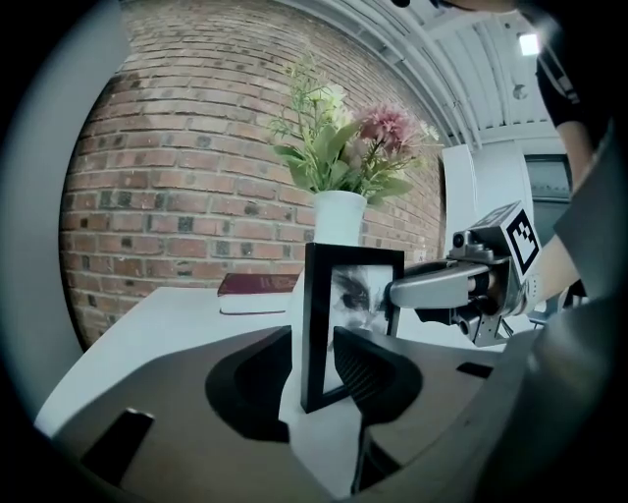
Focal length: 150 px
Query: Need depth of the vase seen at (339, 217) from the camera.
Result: Approx. 5.4 inches.
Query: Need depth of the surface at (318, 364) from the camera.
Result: Approx. 4.4 inches.
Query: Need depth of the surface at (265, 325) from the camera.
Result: Approx. 9.3 inches.
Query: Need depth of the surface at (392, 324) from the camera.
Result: Approx. 5.6 inches.
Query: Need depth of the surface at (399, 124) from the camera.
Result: Approx. 3.6 inches.
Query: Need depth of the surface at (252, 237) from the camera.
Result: Approx. 15.9 inches.
